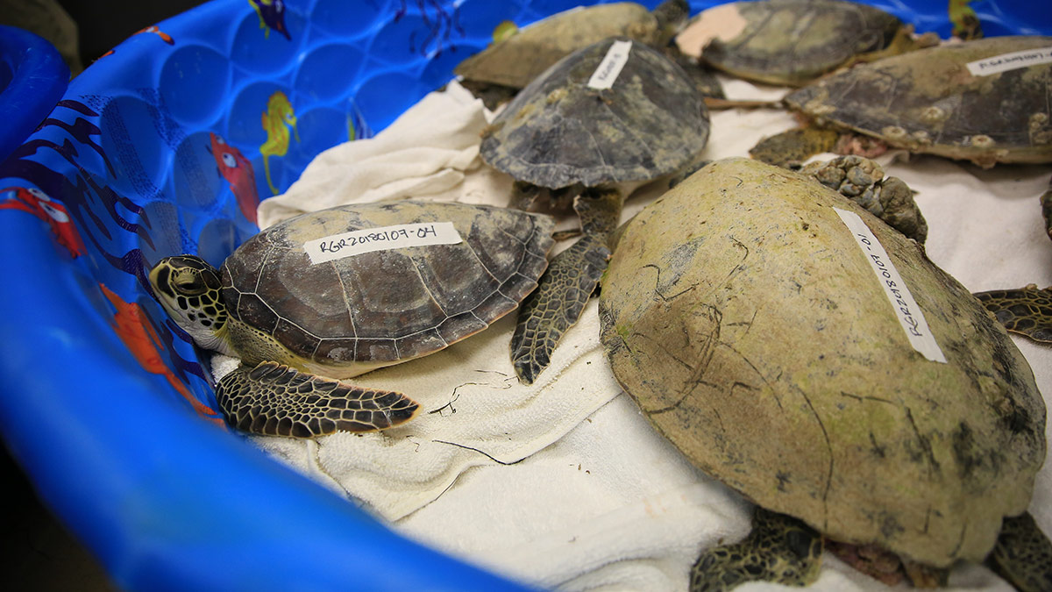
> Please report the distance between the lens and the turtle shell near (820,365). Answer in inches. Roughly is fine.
17 in
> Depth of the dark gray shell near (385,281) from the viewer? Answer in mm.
575 mm
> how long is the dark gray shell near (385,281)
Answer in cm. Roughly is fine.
29 cm
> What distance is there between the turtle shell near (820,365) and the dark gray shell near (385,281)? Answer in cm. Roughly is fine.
36 cm
